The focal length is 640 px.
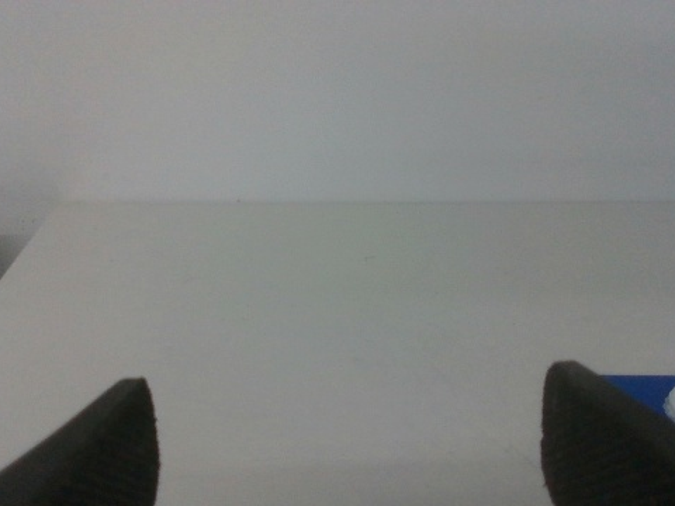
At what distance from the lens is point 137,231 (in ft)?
1.991

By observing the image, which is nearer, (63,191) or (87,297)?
(87,297)

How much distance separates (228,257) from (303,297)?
0.314ft

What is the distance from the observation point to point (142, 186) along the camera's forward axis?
2.123 ft

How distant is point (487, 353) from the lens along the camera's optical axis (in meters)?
0.444

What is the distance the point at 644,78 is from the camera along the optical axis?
0.637 metres

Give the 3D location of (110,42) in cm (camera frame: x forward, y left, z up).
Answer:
(58.2, 20.7, 19.2)

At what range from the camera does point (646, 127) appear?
0.661 meters

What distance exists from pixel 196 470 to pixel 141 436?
0.248 meters

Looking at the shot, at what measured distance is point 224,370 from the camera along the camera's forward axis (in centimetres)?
41.7

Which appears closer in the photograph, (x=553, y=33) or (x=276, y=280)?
(x=276, y=280)

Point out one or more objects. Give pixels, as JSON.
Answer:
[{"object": "mat", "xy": [636, 387]}]

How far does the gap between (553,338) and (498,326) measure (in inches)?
1.54

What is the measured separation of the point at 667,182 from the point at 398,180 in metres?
0.293

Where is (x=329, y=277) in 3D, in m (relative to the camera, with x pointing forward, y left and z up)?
(0.535, 0.007, -0.021)

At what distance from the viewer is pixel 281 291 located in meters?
0.513

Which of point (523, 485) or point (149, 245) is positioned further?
point (149, 245)

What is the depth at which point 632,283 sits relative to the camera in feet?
1.818
